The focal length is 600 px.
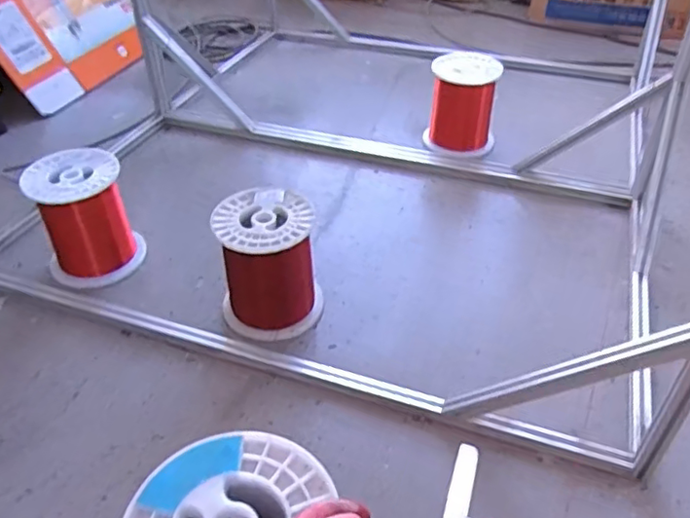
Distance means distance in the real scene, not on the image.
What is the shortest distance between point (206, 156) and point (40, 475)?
1018mm

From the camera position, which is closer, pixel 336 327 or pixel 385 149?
pixel 336 327

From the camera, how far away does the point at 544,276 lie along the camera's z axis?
132.7 cm

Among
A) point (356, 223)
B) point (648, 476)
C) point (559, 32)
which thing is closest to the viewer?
point (648, 476)

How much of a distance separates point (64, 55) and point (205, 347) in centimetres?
141.6

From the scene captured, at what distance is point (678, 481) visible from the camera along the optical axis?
3.158ft

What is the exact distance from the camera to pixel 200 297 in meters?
1.308

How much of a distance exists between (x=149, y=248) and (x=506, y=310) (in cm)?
82.9

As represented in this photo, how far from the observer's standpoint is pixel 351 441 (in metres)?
1.019

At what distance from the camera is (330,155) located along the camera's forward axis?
177.1 cm

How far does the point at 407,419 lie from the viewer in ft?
3.410

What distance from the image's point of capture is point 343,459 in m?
0.998

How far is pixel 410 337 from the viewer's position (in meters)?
1.211

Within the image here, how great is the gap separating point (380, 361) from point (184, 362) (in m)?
0.375

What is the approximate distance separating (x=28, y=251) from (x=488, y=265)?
1054 millimetres

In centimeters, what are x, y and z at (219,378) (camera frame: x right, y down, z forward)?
(-23.5, 22.4, 112.3)

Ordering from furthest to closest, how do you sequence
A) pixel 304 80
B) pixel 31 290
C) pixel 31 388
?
pixel 304 80
pixel 31 290
pixel 31 388

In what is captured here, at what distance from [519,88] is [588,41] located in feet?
1.865

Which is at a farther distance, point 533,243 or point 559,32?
point 559,32

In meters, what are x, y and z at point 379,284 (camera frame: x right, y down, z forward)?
(0.076, 0.057, 1.327)

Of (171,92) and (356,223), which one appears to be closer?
(356,223)

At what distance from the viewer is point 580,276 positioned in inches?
51.53

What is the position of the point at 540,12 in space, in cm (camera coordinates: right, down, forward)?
(82.9, -104.5, 253.8)
